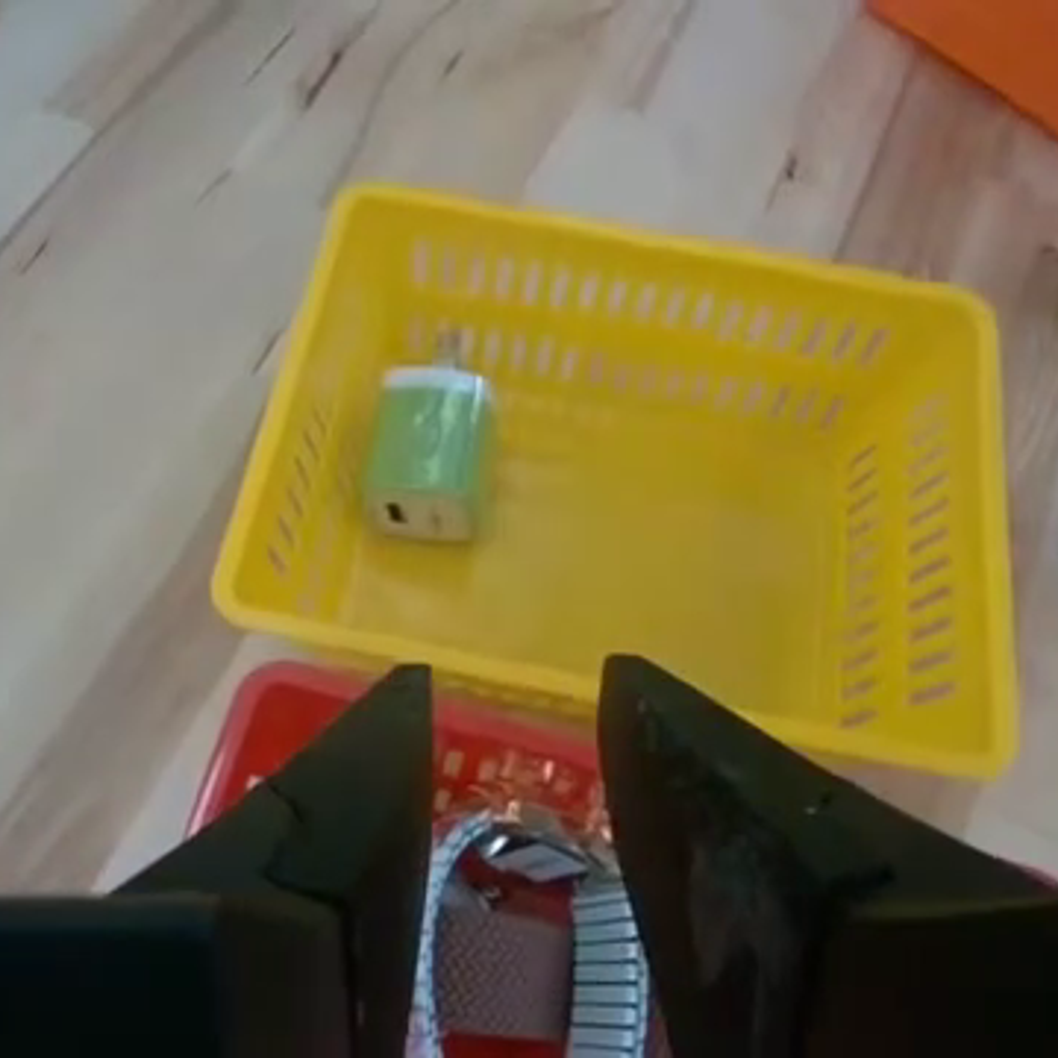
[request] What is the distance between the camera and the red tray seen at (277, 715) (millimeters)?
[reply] Its depth is about 175mm.
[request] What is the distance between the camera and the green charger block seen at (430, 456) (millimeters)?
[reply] Its depth is about 223mm.
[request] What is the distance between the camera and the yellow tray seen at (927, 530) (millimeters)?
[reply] Its depth is about 210mm.
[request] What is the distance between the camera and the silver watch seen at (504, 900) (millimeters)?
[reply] Its depth is about 197mm.
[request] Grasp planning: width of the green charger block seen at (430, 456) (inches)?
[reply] 1.1in wide.
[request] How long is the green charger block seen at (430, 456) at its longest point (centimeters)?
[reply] It measures roughly 4.4cm.
